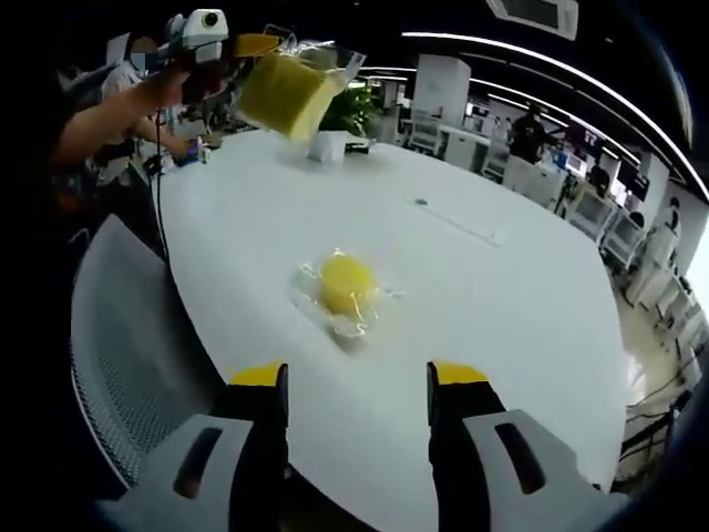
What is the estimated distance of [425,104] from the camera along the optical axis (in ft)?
14.354

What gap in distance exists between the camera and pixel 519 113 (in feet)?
12.578

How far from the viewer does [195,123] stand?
6.213 ft

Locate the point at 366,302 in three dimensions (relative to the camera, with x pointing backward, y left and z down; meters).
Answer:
(-0.301, -0.012, 0.052)

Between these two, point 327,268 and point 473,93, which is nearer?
point 327,268

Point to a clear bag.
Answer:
(286, 92)

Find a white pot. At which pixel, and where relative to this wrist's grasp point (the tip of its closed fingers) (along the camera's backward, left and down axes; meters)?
(328, 146), offset (-0.659, 0.115, -0.479)

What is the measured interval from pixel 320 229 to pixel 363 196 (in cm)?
20.1

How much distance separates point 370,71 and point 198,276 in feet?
21.042

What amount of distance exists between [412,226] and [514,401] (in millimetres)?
403

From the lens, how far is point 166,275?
13.08 inches

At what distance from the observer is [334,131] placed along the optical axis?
2.426 feet

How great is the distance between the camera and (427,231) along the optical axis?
0.497 metres

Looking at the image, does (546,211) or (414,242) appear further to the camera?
(546,211)

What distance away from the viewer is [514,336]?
0.952 ft

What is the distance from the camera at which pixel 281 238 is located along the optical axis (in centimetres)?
43.6

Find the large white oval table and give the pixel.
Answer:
[499,299]

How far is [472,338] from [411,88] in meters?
6.059

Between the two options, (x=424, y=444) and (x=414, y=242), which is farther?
(x=414, y=242)

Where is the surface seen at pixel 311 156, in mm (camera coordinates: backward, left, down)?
(-863, 179, -421)
